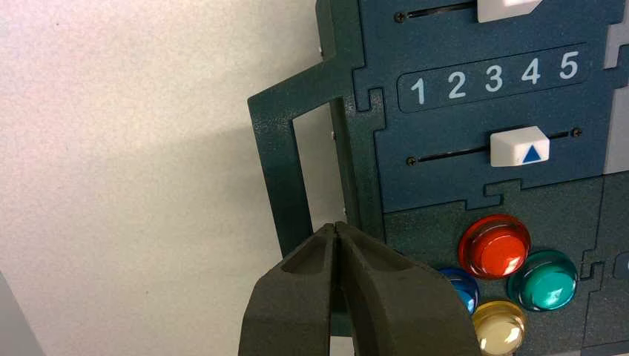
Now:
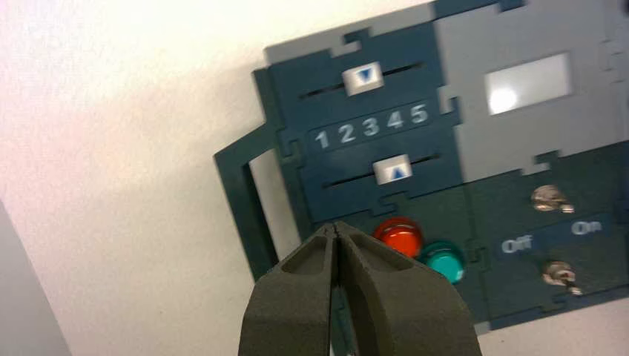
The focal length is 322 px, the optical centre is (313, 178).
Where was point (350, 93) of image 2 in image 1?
[482, 17]
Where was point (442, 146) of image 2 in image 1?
[588, 118]
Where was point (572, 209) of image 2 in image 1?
out of view
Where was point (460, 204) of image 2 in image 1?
[589, 203]
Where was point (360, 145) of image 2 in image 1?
[473, 105]
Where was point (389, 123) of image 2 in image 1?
[525, 75]
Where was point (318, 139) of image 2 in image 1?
[415, 88]
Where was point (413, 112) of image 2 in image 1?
[563, 61]
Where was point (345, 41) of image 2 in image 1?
out of view
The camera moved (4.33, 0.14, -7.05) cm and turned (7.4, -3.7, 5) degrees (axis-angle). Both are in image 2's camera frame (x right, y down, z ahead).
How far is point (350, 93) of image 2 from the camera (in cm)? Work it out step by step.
Match in image 1: (482, 17)
Lens distortion: small
Without the rotation = (482, 17) rotated by (-7.4, 3.7, -5) degrees = (486, 47)
Disparity in x = 486 - 350 = 136 px
Pixels from centre = 486 - 313 = 173 px
Depth = (focal length × move right - pixels from centre × move ahead) / disparity = (322 × 4.33 - 173 × (-7.05)) / 136 = (1394.26 - (-1219.65)) / 136 = 2613.91 / 136 = 19.2 cm
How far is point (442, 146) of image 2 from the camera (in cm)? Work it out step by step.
Match in image 1: (588, 118)
Lens distortion: small
Without the rotation = (588, 118) rotated by (-7.4, 3.7, -5) degrees = (615, 133)
Disparity in x = 615 - 442 = 173 px
Pixels from centre = 615 - 313 = 302 px
Depth = (focal length × move right - pixels from centre × move ahead) / disparity = (322 × 4.33 - 302 × (-7.05)) / 173 = (1394.26 - (-2129.1)) / 173 = 3523.36 / 173 = 20.4 cm
